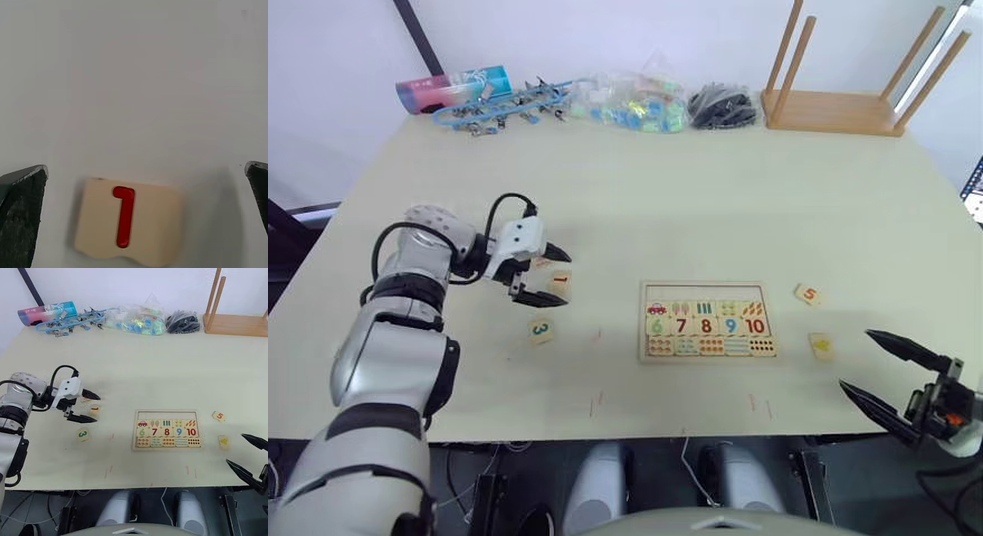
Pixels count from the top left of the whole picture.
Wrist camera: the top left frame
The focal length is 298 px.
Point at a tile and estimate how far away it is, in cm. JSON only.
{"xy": [128, 221], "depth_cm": 10.5}
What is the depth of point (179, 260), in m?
0.100
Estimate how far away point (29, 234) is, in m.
0.083
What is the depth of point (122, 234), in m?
0.103
